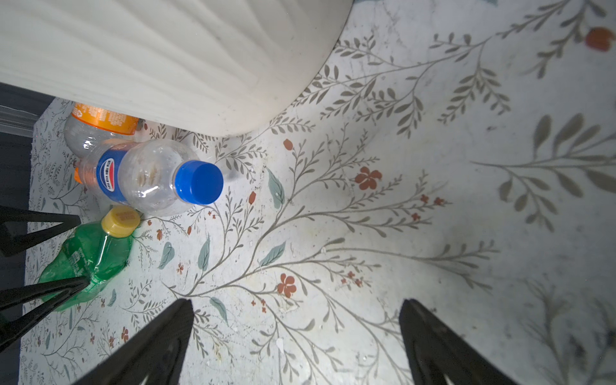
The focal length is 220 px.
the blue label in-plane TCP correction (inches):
left 6.1, then up 0.9
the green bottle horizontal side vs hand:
left
